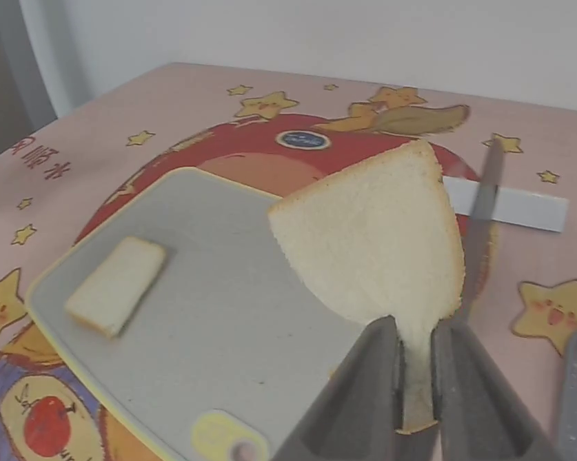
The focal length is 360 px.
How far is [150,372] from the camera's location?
188 mm

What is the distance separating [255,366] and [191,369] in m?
0.033

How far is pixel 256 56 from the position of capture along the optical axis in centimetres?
47.6

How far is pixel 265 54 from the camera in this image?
1.544 feet

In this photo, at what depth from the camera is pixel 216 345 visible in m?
0.190

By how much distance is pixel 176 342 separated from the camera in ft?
0.643

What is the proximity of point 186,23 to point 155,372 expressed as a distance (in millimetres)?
462

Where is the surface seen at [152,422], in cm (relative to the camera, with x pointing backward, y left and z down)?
(-17.2, 6.8, 9.1)

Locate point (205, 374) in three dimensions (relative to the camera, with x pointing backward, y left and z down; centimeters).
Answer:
(-18.1, 4.2, 6.9)

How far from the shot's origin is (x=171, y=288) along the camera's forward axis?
21.9 cm

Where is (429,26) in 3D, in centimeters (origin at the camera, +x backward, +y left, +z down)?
(-36.3, -15.9, -24.5)

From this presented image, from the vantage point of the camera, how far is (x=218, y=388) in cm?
17.5

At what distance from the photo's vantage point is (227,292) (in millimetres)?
212

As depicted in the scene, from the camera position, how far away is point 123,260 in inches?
9.44

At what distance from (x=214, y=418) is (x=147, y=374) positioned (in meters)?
0.043

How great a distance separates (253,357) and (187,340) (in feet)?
0.123
